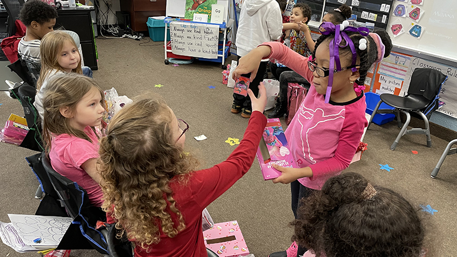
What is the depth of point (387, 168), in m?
2.734
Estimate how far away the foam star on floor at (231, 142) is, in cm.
295.1
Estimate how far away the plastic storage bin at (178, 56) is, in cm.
493.4
